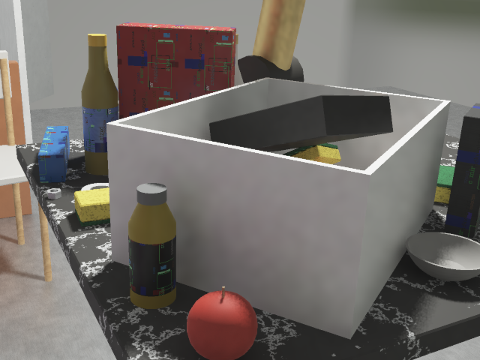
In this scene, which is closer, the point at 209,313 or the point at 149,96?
the point at 209,313

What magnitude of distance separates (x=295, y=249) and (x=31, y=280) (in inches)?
76.62

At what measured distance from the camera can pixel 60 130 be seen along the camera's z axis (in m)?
1.057

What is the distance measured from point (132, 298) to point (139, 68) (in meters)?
0.466

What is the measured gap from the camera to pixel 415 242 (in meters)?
0.716

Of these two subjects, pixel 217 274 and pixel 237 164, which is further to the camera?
pixel 217 274

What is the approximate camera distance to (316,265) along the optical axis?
0.551 metres

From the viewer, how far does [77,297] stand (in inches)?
84.80

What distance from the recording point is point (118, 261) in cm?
68.4

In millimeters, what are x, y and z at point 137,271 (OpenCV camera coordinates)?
(-104, 93, 580)

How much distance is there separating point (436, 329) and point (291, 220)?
191mm

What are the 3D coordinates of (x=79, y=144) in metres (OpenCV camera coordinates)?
(-0.322, -0.071, 1.141)

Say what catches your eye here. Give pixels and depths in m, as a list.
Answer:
- nut (54, 193): 0.860 m
- box (306, 123): 0.646 m

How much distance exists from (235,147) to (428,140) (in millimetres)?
297

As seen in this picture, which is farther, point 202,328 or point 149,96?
point 149,96

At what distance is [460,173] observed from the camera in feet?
2.534

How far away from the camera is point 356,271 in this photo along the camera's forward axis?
53.1 cm

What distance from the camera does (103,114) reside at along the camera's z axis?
0.940 metres
